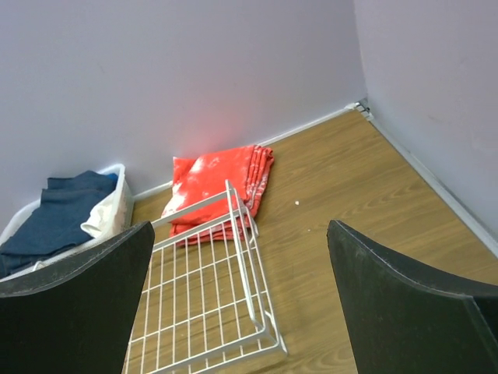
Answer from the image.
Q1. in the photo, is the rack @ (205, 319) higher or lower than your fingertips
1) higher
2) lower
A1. 2)

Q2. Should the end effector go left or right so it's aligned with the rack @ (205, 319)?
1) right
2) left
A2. 2)

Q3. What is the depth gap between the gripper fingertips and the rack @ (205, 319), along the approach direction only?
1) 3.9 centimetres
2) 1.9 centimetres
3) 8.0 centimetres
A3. 3)

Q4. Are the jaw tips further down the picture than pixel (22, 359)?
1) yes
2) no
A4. 2)

